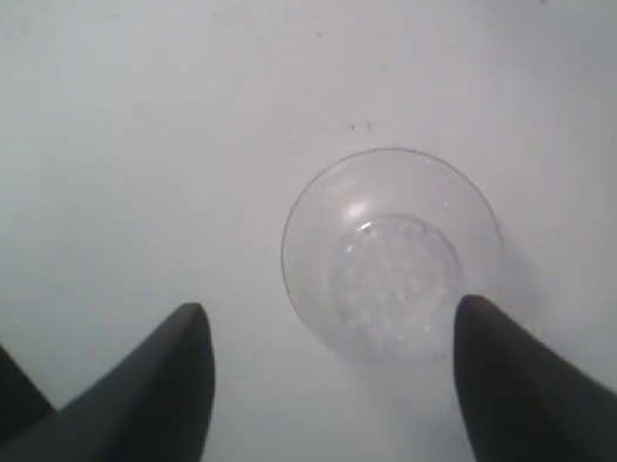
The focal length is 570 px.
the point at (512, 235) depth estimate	0.247 m.
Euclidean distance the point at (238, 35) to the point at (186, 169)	0.063 m.
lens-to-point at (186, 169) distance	0.258 m.
